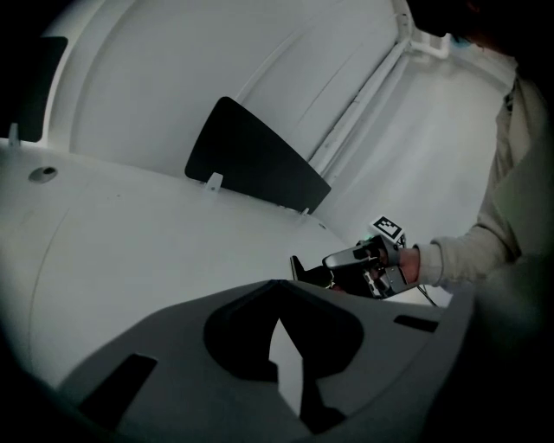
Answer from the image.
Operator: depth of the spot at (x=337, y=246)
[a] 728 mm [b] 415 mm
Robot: a
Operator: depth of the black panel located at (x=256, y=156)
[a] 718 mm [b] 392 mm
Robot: b
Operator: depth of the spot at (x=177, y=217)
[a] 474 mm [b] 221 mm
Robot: b
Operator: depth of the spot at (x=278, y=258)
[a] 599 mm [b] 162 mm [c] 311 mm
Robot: c
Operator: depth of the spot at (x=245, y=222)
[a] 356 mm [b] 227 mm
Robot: a
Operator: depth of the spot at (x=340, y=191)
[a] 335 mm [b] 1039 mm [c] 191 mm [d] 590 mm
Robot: b
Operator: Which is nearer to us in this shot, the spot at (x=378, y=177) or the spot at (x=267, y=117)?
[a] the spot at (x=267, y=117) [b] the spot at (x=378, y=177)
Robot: a
